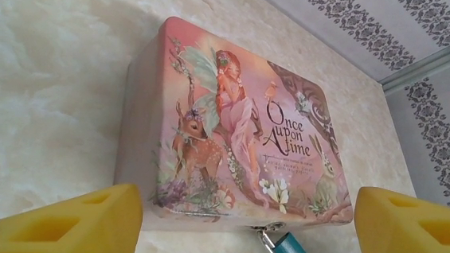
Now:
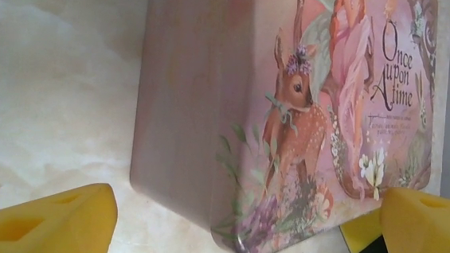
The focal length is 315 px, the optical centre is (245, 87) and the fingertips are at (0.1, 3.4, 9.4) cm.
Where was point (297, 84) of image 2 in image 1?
[193, 125]
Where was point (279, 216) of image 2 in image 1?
[188, 193]
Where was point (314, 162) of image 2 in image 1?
[214, 171]
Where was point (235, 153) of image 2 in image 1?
[157, 154]
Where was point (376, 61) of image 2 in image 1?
[263, 123]
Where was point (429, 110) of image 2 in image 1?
[335, 162]
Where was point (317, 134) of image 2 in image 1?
[214, 155]
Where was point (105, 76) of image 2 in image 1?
[95, 147]
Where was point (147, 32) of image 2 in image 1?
[121, 123]
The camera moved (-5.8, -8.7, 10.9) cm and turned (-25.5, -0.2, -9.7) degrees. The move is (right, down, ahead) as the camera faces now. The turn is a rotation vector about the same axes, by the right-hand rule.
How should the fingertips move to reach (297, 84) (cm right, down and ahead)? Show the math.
Same point in image 1: (193, 125)
Lens distortion: small
Without the rotation = (193, 125) rotated by (25.5, 0.2, 9.7) degrees = (198, -28)
Disparity in y = -28 - 84 = -112 px
Pixels from centre = -28 - 87 = -115 px
Depth = (focal length * move down - pixels from centre * move ahead) / disparity = (315 * (-8.7) - (-115) * 10.9) / (-112) = (-2740.5 - (-1253.5)) / (-112) = -1487 / (-112) = 13.3 cm
Right of the camera = (x - centre x) * depth / focal length = (297 - 245) * 13.3 / 315 = 2.2 cm
Down from the camera = (y - centre y) * depth / focal length = (84 - 87) * 13.3 / 315 = -0.1 cm
Offset = (right, down, depth) - fingertips = (2.2, -0.1, 13.3) - (0.1, 3.4, 9.4) = (2.1, -3.5, 3.9) cm
Between the fingers? no
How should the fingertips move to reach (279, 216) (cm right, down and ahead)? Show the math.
Same point in image 1: (188, 193)
Lens distortion: small
Without the rotation = (188, 193) rotated by (25.5, 0.2, 9.7) degrees = (187, 39)
Disparity in y = 39 - 216 = -177 px
Pixels from centre = 39 - 87 = -48 px
Depth = (focal length * move down - pixels from centre * move ahead) / disparity = (315 * (-8.7) - (-48) * 10.9) / (-177) = (-2740.5 - (-523.2)) / (-177) = -2217.3 / (-177) = 12.5 cm
Right of the camera = (x - centre x) * depth / focal length = (279 - 245) * 12.5 / 315 = 1.3 cm
Down from the camera = (y - centre y) * depth / focal length = (216 - 87) * 12.5 / 315 = 5.1 cm
Offset = (right, down, depth) - fingertips = (1.3, 5.1, 12.5) - (0.1, 3.4, 9.4) = (1.2, 1.7, 3.1) cm
Between the fingers? no
